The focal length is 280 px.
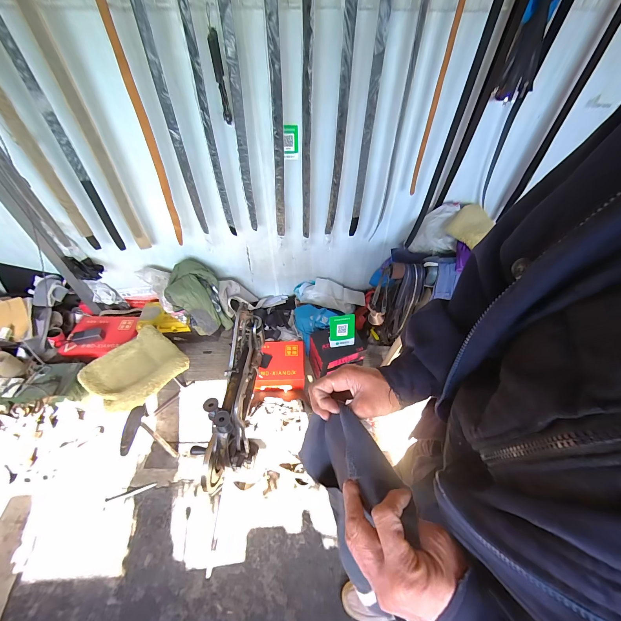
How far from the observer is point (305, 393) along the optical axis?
129.9 centimetres

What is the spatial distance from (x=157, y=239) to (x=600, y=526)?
1.32 meters

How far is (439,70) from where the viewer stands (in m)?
0.72

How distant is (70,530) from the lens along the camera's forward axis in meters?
0.91

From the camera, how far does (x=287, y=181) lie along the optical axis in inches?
41.02

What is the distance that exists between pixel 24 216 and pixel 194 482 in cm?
111.1

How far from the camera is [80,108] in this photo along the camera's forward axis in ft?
2.50

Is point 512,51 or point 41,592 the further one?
point 41,592

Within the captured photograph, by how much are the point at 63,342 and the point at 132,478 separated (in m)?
0.66

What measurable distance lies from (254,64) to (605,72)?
36.72 inches

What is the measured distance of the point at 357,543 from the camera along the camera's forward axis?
0.851ft

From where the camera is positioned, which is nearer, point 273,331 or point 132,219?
point 132,219

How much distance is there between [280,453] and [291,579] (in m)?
0.36

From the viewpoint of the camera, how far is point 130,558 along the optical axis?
2.898 feet

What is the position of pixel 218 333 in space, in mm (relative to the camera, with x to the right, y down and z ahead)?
(-431, 106, 1314)

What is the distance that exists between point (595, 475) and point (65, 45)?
115.8cm

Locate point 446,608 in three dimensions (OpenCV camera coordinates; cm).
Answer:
(10.6, 23.3, 21.9)

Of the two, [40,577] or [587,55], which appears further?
[40,577]

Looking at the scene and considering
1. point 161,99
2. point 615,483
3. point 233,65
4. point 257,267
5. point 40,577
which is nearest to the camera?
point 615,483

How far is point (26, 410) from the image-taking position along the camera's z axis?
41.20 inches

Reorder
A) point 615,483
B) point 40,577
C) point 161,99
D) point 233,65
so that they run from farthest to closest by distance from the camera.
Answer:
1. point 40,577
2. point 161,99
3. point 233,65
4. point 615,483

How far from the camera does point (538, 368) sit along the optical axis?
0.18 meters

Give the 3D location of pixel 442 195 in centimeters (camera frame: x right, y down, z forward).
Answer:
(50.3, -43.8, 107.1)
